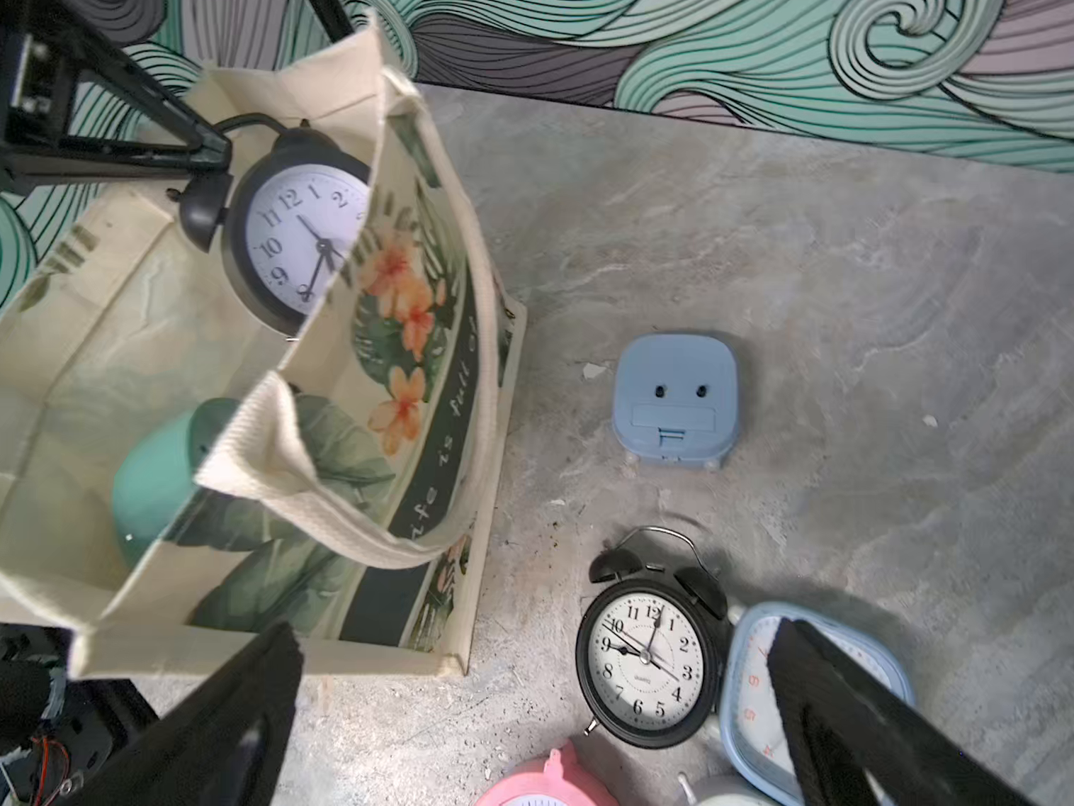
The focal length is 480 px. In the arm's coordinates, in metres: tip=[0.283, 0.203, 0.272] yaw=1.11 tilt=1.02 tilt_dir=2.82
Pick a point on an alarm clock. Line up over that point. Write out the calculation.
Alarm clock: pixel (649, 662)
Where the gripper would land: (612, 674)
Error right in the picture ≈ 0.022 m
Error up in the picture ≈ 0.007 m
Picture right, in the arm's axes = (cos(yaw), sin(yaw)) = (cos(1.11), sin(1.11)) = (0.445, 0.896)
Picture up, in the arm's axes = (-sin(yaw), cos(yaw)) = (-0.896, 0.445)
Move = error right * picture right + error up * picture up = 0.022 * (0.445, 0.896) + 0.007 * (-0.896, 0.445) = (0.004, 0.023) m
New position = tip + move = (0.283, 0.203) + (0.004, 0.023) = (0.287, 0.226) m
Length of the move = sqrt(0.004^2 + 0.023^2) = 0.023 m
Lined up before moving (within 0.02 m)? 0.023 >= 0.02, so no
